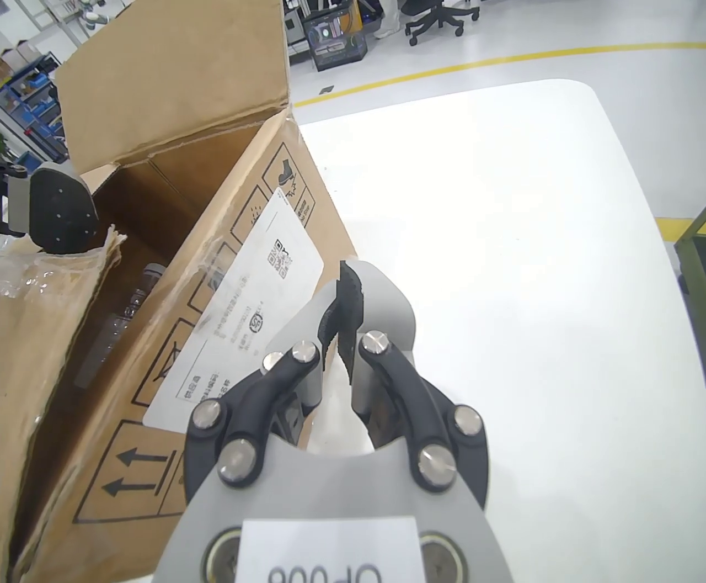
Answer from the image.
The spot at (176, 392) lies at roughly eleven centimetres from the camera.
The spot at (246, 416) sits six centimetres from the camera.
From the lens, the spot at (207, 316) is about twelve centimetres away.
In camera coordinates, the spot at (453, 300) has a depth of twenty-three centimetres.
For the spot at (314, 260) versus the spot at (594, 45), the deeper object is the spot at (594, 45).
